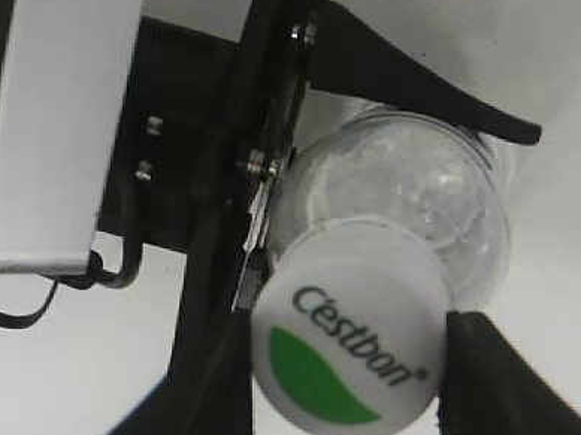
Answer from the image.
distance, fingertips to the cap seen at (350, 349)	0.010 meters
